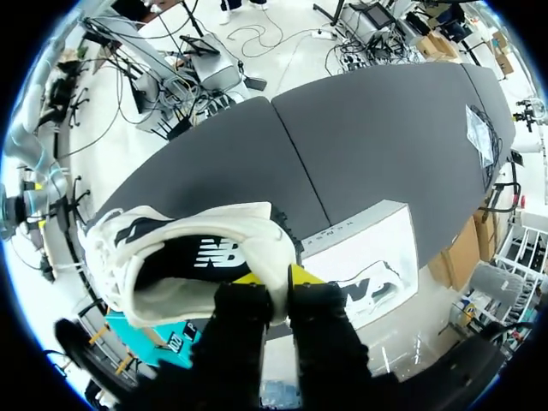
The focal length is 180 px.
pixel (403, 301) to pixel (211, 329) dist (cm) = 55.3
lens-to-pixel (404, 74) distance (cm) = 39.1
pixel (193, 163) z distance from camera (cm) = 43.9
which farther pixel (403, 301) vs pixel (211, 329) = pixel (403, 301)
